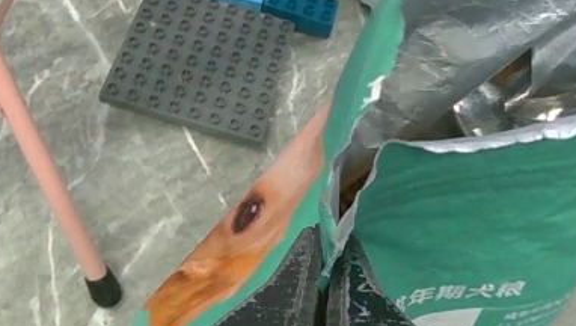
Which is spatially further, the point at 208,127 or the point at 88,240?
the point at 208,127

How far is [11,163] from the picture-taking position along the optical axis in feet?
1.635

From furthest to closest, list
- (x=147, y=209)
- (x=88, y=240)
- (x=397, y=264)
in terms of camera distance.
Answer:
(x=147, y=209), (x=88, y=240), (x=397, y=264)

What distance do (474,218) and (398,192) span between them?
2.4 cm

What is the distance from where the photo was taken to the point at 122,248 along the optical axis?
48.4cm

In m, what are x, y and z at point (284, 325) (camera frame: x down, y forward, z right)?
(0.023, 0.092, 0.000)

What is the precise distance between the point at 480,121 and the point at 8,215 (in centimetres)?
41.4

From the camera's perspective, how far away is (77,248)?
0.425 m

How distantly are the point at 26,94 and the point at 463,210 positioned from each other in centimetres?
45.2

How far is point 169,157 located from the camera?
0.523 m

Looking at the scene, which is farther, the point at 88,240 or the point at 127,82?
the point at 127,82

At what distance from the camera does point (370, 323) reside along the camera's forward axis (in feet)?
0.297

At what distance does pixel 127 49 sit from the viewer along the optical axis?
1.762ft

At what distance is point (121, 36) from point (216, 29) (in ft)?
0.261

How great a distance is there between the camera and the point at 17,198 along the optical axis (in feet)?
1.599

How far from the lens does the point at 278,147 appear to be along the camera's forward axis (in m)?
0.544

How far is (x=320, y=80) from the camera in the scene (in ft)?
1.910

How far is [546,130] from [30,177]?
17.14 inches

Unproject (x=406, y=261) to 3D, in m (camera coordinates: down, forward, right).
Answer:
(0.025, 0.164, 0.030)

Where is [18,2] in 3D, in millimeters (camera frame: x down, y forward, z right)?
(-132, 565, -220)

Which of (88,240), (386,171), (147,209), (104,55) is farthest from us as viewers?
(104,55)

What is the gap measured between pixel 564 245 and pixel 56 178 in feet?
1.027

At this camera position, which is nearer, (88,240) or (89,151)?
(88,240)
